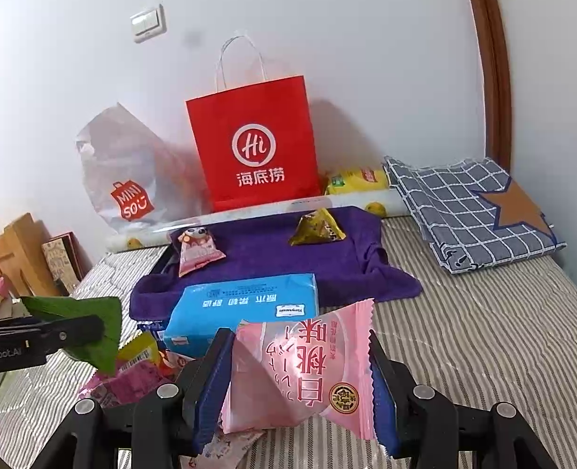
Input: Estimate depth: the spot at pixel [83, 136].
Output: 43.4 centimetres
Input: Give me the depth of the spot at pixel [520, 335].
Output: 22.9 centimetres
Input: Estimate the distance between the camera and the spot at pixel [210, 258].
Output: 45.3 centimetres
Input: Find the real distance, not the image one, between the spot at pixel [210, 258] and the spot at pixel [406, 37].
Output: 62.6 centimetres
